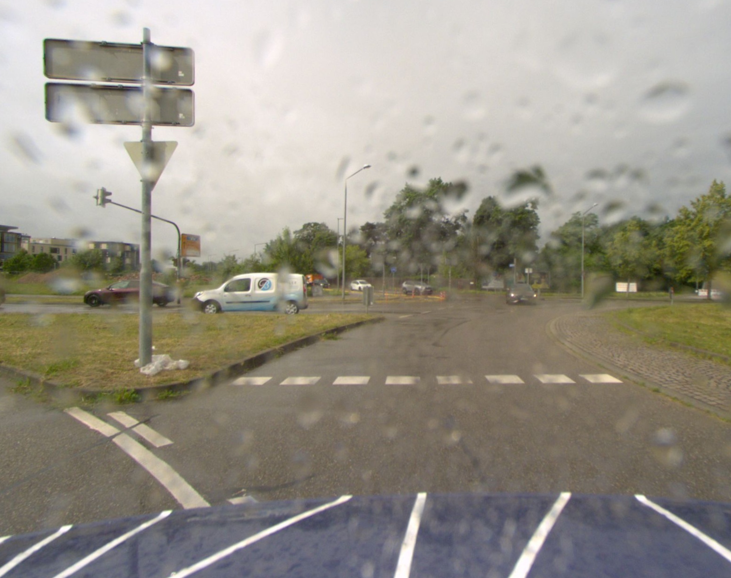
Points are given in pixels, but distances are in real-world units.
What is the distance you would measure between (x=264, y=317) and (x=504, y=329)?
876cm

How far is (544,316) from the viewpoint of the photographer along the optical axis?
17.9 m

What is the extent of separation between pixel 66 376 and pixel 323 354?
4.29m

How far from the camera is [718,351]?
24.2ft

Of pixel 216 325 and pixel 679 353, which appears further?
pixel 216 325

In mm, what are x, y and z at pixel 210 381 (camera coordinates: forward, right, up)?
(6713, -2223, -1360)

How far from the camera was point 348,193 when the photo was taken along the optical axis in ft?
111

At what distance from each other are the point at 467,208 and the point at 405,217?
1289cm

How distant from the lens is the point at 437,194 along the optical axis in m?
71.9

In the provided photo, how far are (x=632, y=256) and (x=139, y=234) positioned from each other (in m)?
48.9

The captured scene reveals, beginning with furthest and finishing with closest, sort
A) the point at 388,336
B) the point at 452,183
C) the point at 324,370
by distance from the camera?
the point at 452,183
the point at 388,336
the point at 324,370

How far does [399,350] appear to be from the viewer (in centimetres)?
1001

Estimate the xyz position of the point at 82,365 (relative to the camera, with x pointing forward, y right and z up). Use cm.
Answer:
(770, -453, -124)

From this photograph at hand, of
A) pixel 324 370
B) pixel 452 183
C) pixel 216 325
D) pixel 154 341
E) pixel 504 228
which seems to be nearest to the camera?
pixel 324 370

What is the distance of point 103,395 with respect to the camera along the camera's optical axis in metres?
5.96

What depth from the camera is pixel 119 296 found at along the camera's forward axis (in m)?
26.8

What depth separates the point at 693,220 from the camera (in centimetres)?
4384

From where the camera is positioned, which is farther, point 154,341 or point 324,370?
point 154,341

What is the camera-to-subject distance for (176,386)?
20.9 ft

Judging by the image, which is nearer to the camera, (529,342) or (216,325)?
(529,342)

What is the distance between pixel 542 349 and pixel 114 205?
23.8 metres

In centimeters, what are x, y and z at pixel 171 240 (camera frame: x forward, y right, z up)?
(3041, -1258, 324)

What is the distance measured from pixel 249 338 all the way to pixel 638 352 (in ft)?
29.6
